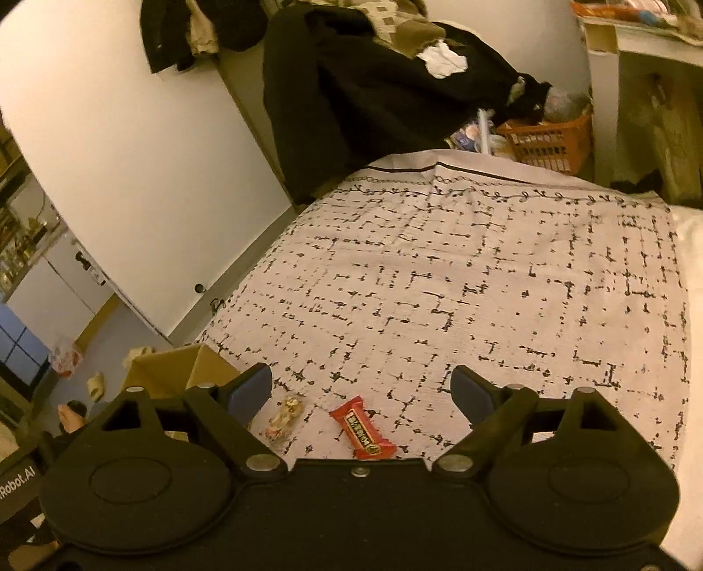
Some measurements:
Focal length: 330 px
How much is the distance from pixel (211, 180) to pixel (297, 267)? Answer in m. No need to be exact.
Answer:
1.09 m.
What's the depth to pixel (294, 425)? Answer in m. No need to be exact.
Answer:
0.31 m.
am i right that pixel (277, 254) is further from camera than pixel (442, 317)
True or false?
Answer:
True.
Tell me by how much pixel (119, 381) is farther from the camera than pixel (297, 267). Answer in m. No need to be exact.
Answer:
0.82 m.
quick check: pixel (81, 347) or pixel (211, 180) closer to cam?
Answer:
Pixel (211, 180).
